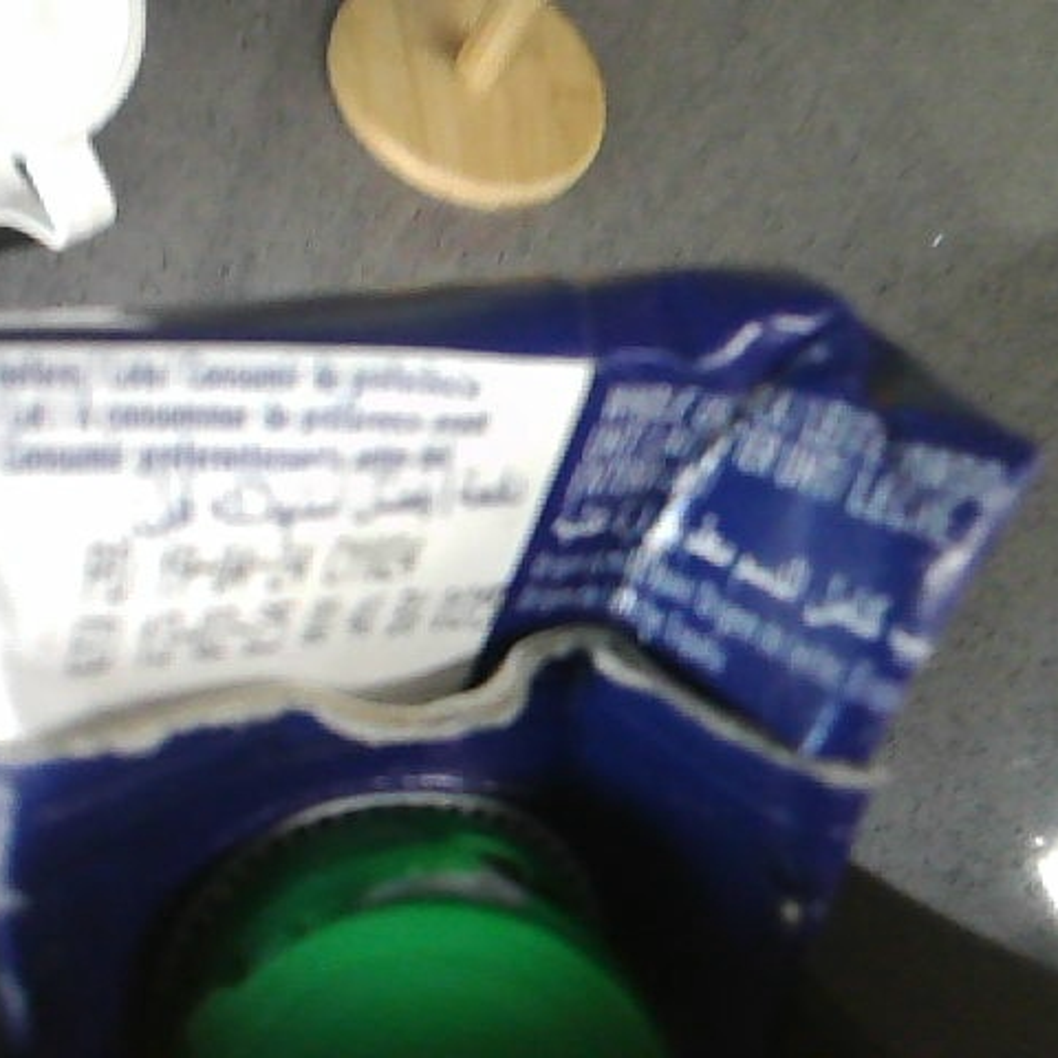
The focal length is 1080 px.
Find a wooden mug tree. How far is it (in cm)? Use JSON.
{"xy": [477, 98], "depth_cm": 48.3}
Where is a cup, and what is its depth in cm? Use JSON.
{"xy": [1, 87], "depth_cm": 27.1}
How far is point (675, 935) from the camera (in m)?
0.08
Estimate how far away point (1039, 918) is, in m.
0.44
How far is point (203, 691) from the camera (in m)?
0.07
